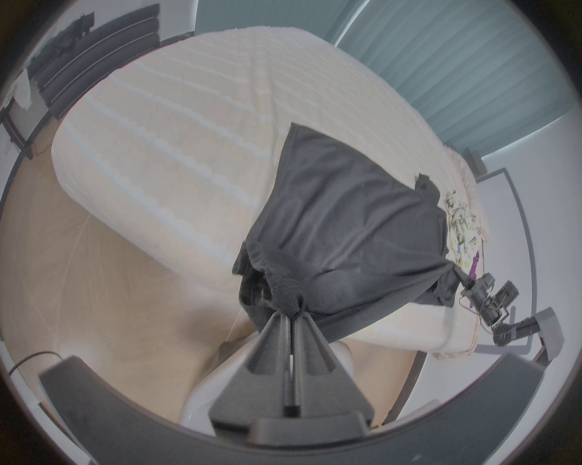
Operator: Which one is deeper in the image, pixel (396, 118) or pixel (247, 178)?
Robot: Pixel (396, 118).
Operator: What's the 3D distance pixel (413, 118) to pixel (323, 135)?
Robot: About 92.2cm.
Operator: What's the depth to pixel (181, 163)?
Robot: About 18.0cm.
